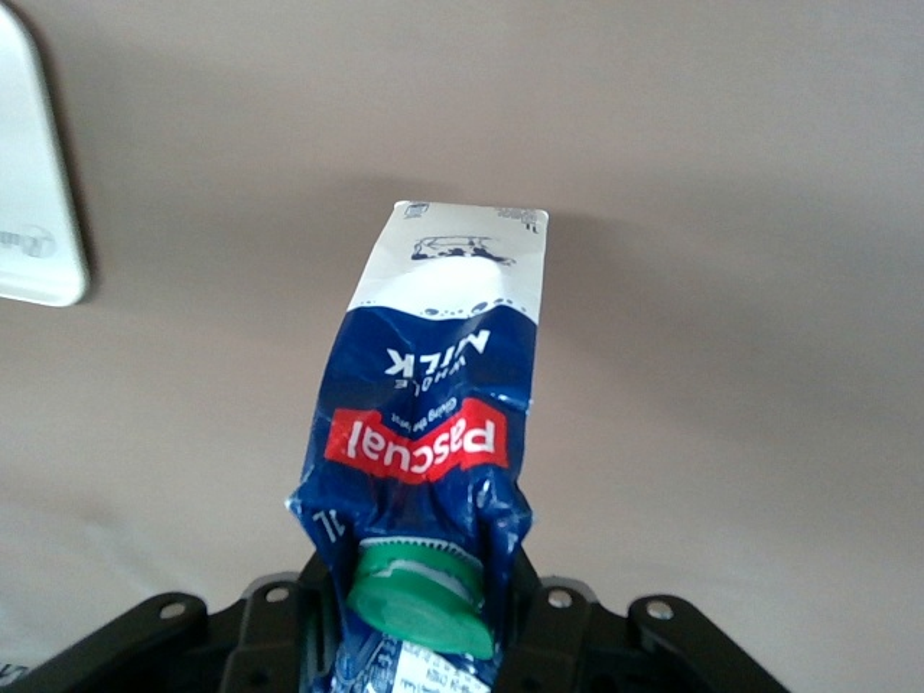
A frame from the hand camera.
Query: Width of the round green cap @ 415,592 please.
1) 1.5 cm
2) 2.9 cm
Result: 2) 2.9 cm
